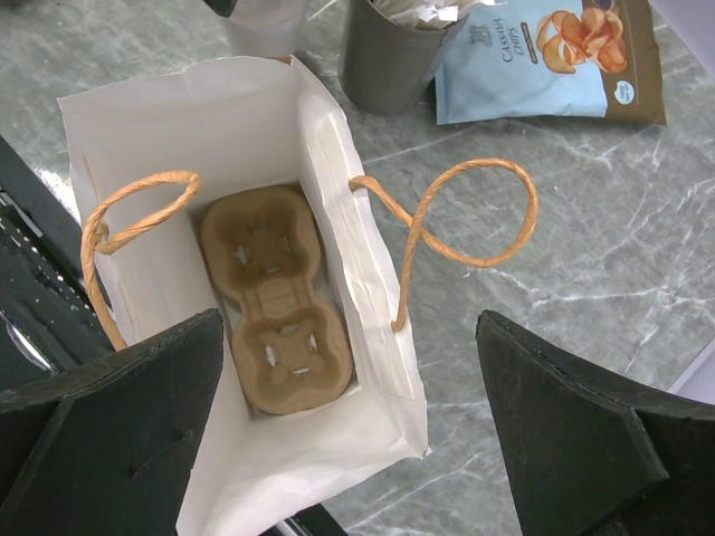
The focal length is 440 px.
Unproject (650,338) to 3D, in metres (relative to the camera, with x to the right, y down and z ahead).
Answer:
(0.340, 0.087, 0.517)

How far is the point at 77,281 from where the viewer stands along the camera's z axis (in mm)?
439

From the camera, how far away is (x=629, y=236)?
52.6 centimetres

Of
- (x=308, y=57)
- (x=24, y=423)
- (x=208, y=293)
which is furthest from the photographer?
(x=308, y=57)

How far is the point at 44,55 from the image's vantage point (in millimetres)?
453

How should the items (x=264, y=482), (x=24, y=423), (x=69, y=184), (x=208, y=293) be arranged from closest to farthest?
(x=24, y=423), (x=264, y=482), (x=208, y=293), (x=69, y=184)

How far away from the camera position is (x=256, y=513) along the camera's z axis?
0.712ft

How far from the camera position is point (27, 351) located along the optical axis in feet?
1.386

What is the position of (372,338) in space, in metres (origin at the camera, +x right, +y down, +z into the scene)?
(0.004, 0.041, 0.246)

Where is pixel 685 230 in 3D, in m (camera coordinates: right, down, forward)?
(0.396, -0.044, 0.537)

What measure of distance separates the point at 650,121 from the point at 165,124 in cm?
53.4

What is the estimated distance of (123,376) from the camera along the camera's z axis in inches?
3.50

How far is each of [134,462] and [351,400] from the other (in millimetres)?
304

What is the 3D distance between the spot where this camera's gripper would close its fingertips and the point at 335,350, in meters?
0.283

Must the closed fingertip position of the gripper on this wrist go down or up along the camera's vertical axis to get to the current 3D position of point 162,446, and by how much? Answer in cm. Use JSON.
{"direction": "down", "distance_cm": 2.5}

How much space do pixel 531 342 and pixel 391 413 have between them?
0.547 feet

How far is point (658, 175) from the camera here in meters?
0.539

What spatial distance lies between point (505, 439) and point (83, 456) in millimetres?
100

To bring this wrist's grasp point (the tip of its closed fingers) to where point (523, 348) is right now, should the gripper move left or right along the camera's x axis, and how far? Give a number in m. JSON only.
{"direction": "right", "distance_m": 0.044}

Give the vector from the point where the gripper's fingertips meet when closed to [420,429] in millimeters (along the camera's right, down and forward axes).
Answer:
(32, 62, 65)

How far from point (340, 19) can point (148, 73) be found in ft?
0.724

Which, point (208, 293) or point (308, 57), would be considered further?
point (308, 57)

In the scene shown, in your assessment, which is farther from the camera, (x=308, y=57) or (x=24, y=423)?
(x=308, y=57)

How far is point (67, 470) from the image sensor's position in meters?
0.072

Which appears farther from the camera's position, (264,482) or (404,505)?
(404,505)

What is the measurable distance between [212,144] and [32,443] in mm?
237

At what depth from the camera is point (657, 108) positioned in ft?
1.679
